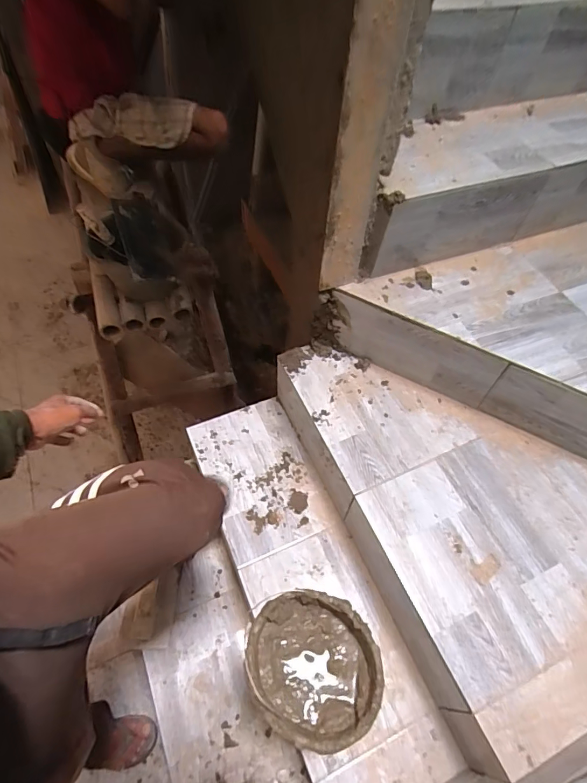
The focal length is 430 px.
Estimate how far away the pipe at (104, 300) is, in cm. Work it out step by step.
Edge pixels: (94, 261), (107, 340)
Real span ≈ 21.5 cm
Span in the image = √((107 − 94)² + (340 − 261)²) = 80 px
Distance from the camera = focal length × real span ÷ span in the image = 430 × 21.5 ÷ 80 = 115.6 cm
